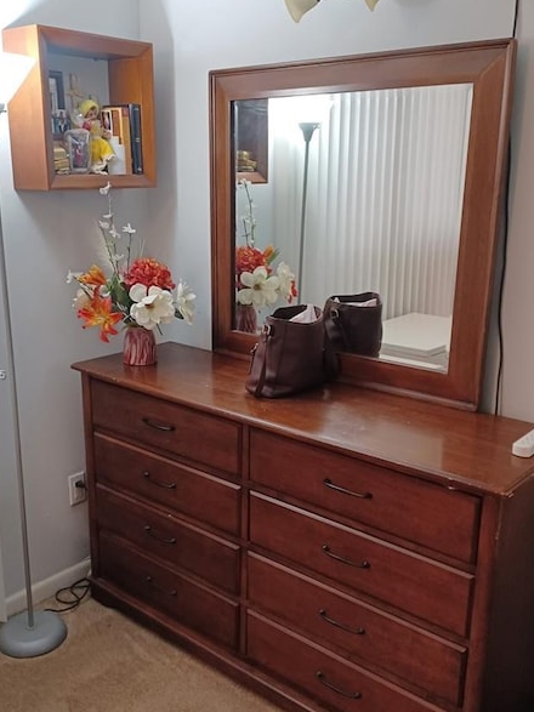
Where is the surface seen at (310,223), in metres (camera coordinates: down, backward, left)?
(-0.41, -2.31, -0.13)

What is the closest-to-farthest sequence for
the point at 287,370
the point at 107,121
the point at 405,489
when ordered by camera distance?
the point at 405,489, the point at 287,370, the point at 107,121

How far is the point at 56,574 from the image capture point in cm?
272

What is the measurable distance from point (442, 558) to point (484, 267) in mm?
764

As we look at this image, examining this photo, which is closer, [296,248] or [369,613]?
[369,613]

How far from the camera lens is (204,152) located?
258 centimetres

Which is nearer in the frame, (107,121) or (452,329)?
(452,329)

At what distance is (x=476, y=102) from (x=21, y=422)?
1744 millimetres

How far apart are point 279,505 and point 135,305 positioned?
31.4 inches

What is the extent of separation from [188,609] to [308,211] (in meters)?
1.32

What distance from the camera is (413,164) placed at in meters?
2.08

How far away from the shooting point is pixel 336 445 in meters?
1.82

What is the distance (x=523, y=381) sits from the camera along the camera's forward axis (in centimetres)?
202

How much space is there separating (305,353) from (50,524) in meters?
1.23

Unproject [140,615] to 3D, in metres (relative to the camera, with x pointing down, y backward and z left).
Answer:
(0.89, -2.50, 0.44)

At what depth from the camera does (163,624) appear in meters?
2.41

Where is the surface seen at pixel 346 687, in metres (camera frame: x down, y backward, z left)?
(0.89, -1.98, -0.21)

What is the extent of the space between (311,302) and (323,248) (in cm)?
18

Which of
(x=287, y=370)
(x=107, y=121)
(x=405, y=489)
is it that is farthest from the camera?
(x=107, y=121)

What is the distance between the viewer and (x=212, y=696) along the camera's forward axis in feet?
7.18

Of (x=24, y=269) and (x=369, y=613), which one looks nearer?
(x=369, y=613)

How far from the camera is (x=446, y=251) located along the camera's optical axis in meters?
2.05

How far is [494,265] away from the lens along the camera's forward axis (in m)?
2.00
